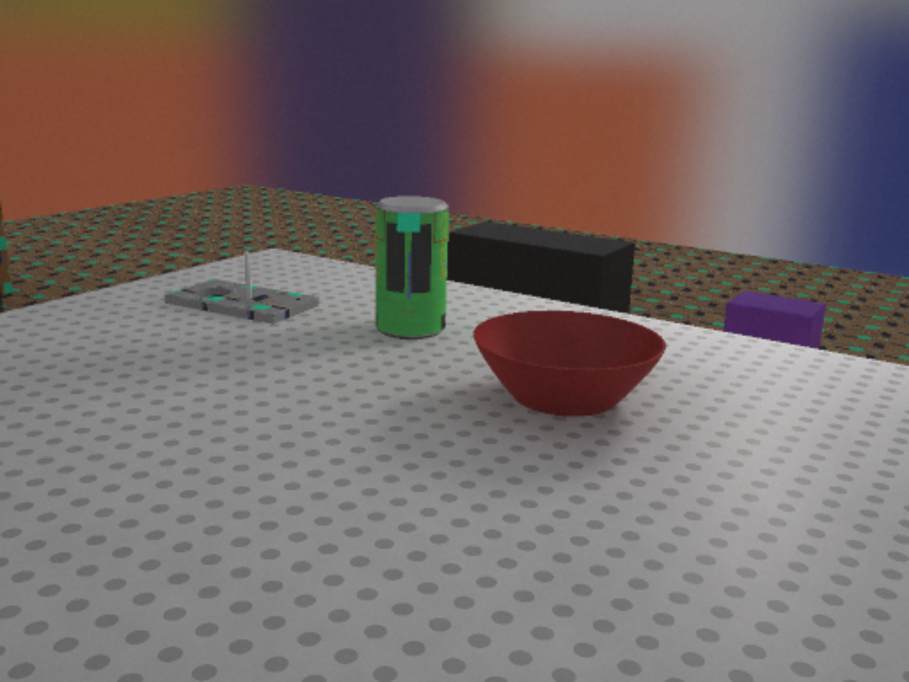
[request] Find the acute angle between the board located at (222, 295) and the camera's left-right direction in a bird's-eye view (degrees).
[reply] 27
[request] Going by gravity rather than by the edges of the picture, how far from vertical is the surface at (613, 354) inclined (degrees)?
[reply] 36
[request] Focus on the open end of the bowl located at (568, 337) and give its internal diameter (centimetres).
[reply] 14.2
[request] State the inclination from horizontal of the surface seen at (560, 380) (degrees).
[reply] 60
